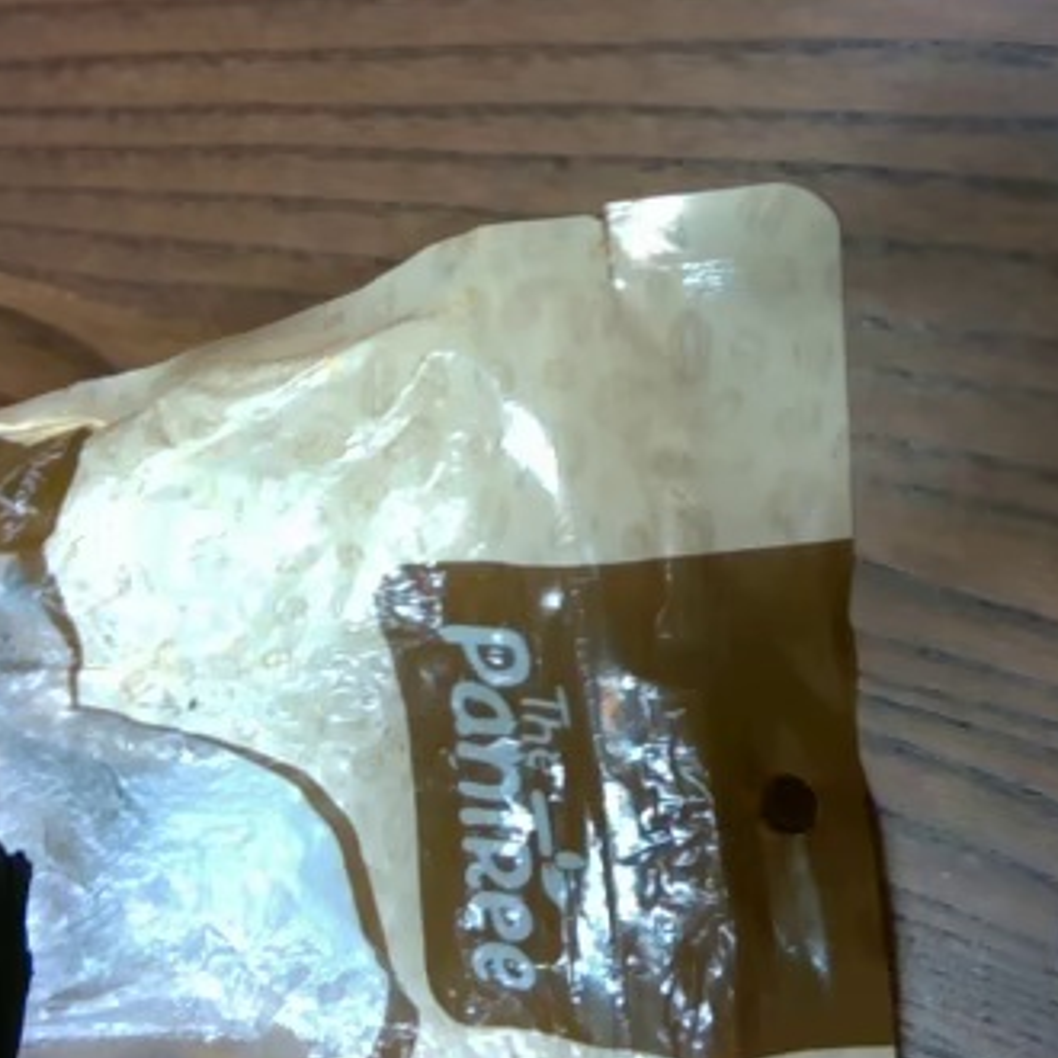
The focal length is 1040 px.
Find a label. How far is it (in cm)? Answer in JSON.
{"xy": [655, 912], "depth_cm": 13.9}
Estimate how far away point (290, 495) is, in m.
0.14
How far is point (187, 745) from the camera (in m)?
0.15
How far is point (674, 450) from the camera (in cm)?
13.3
